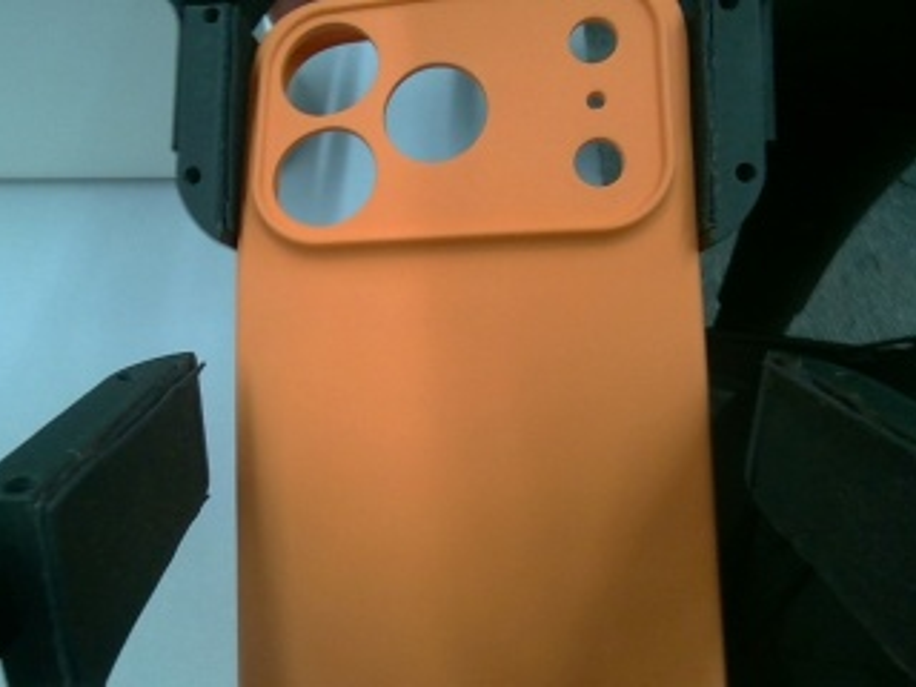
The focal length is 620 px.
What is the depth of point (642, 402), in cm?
8.9
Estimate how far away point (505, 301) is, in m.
0.092
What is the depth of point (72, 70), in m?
0.220
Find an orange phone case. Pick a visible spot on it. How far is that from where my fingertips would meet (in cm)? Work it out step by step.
Where the fingertips would meet: pixel (465, 385), depth ≈ 11.4 cm
Orange phone case: pixel (476, 510), depth ≈ 8.9 cm
Forward = object depth − fingertip depth = 8.9 − 11.4 = -2.5 cm
Right of the fingertips ≈ 0.0 cm
Down from the fingertips ≈ 1.7 cm
Distance = √(forward² + right² + down²) = √((-2.5)² + 0.0² + 1.7²) = 3.0 cm
